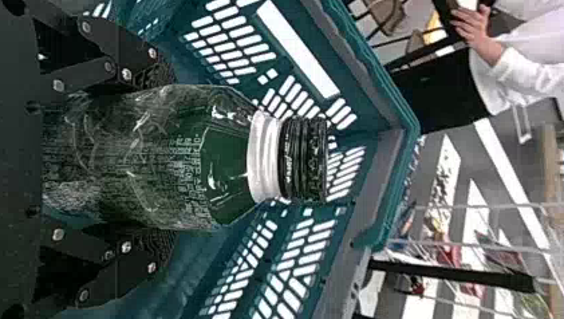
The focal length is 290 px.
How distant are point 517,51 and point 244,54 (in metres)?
1.066

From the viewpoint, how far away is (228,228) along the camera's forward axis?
439mm

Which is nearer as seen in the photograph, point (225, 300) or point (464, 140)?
point (225, 300)

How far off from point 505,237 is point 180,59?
14.898 feet

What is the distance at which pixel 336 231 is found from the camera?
0.307 m

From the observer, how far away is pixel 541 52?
94.1cm

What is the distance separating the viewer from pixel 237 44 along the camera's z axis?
38.2 cm

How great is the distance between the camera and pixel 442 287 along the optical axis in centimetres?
244.3

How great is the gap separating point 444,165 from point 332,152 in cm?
297.3

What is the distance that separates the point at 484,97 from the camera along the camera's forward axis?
1091 mm

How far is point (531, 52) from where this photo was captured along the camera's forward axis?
3.143 ft

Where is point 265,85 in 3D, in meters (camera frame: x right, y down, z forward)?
(-0.023, -0.106, 0.414)

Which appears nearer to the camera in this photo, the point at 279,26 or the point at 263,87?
the point at 263,87

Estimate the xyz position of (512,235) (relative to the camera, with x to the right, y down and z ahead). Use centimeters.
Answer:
(309.3, 101.7, 383.5)

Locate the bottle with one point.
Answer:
[164, 156]

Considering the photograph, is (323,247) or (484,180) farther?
(484,180)

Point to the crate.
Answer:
(391,165)

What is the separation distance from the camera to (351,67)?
0.329 m

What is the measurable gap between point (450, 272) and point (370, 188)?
54.07 inches
